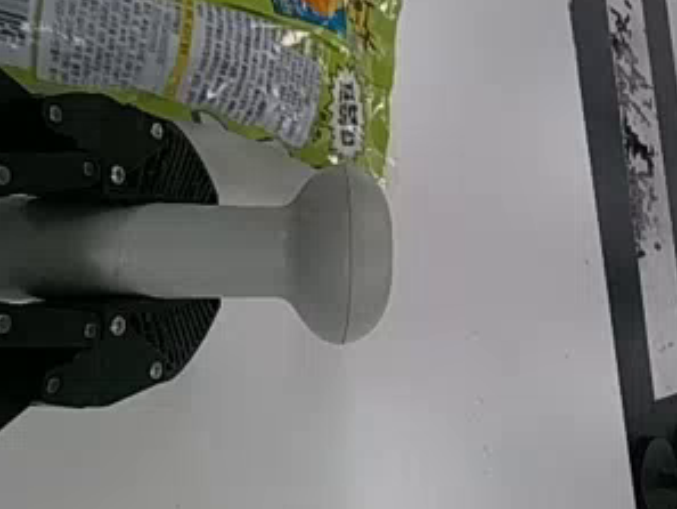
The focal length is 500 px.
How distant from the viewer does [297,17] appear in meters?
0.27

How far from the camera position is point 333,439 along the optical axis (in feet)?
1.00

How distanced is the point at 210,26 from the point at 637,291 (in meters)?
2.29

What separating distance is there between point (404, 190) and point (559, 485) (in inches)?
11.49

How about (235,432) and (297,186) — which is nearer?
(235,432)

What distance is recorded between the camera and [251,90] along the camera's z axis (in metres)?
0.24

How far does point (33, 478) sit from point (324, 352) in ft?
0.51

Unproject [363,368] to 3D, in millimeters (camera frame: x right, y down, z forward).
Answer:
(17, 74, 322)

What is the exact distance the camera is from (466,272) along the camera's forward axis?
1.274 feet

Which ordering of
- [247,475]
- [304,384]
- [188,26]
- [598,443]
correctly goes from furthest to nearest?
[598,443] > [304,384] > [247,475] > [188,26]

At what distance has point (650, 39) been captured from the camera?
2.47 m

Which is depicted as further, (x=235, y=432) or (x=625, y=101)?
(x=625, y=101)

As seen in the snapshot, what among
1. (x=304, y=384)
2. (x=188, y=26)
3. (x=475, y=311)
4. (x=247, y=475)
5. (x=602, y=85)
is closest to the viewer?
(x=188, y=26)

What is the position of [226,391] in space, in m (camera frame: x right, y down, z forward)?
(-0.060, 0.074, 0.272)

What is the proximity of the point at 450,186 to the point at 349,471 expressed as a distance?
22.2 cm

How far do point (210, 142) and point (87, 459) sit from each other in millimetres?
170

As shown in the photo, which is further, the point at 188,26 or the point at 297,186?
the point at 297,186

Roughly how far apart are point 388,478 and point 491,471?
4.01 inches

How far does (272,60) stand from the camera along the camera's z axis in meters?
0.25

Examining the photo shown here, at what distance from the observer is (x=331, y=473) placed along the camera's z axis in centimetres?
30.0

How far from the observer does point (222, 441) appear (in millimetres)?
267

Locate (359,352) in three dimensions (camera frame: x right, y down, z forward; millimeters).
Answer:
(14, 63, 322)

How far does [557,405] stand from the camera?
1.416 feet
